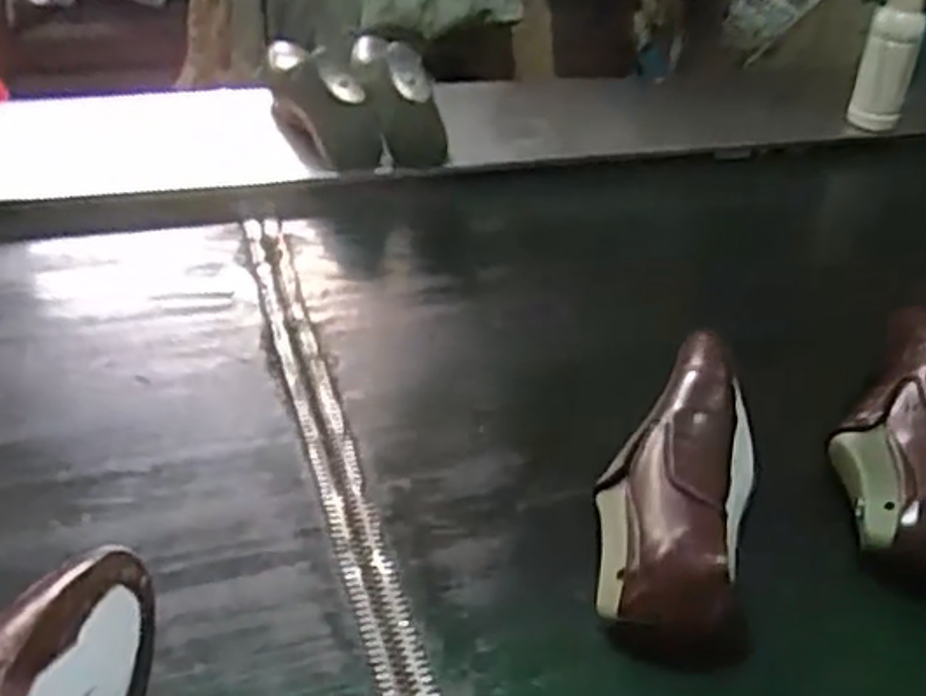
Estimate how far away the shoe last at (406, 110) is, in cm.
114.6
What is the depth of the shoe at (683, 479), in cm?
71.0
